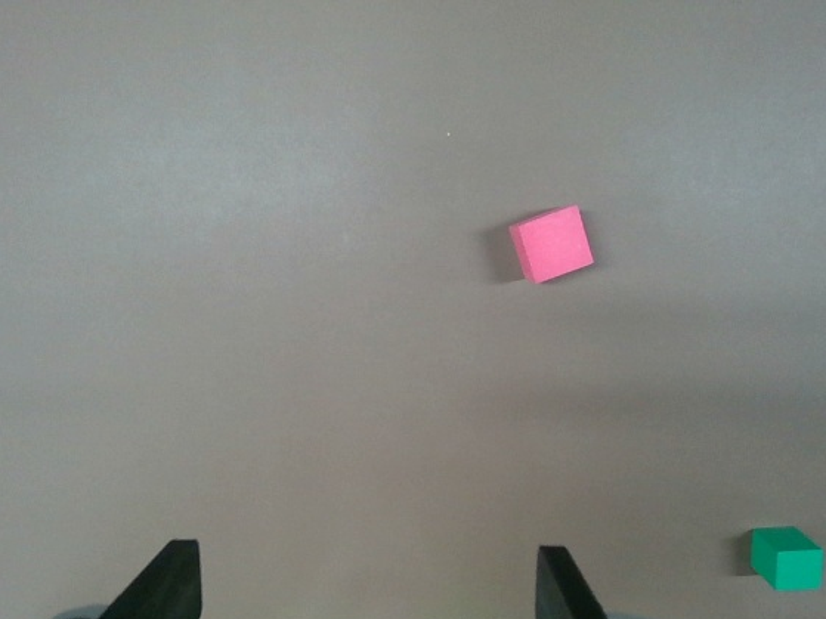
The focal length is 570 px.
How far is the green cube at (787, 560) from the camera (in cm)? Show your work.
Real size: about 7.0 cm
Edge pixels: (787, 528), (787, 590)
Apparent size = 590 - 528 = 62 px
Depth = focal length * real size / apparent size = 570 * 7.0 / 62 = 64.4 cm
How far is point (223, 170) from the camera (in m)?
0.605
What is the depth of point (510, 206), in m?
0.601
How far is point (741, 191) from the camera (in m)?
0.588
